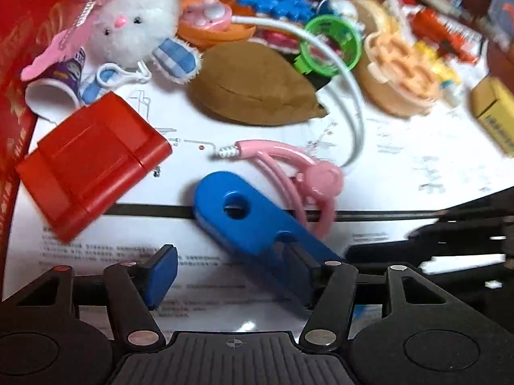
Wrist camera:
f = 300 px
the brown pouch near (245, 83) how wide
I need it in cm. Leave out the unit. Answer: 10.5
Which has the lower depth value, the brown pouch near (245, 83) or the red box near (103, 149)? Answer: red box
